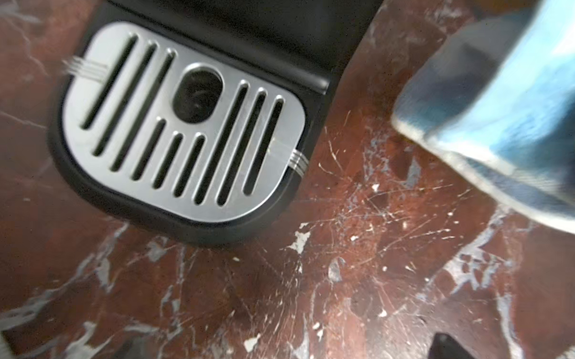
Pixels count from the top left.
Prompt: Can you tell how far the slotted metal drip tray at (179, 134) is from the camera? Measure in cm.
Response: 14.4 cm

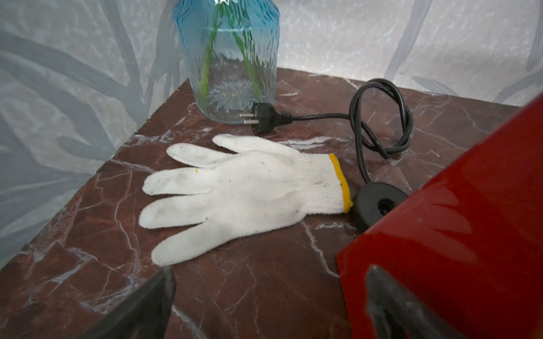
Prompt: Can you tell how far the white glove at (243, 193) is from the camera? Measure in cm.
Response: 19.5 cm

